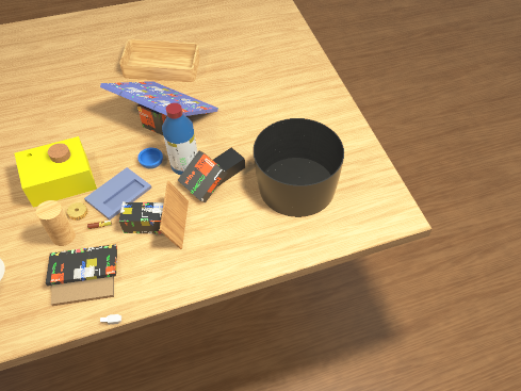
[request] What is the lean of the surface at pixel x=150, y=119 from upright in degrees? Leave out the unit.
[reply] 0
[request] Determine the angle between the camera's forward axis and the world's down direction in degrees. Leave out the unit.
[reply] 38
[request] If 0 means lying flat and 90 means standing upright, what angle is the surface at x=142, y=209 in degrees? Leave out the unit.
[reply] 0
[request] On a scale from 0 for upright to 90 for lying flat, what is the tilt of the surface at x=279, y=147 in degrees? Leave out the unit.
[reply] 5
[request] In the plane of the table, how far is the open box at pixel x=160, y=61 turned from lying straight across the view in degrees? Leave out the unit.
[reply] 5
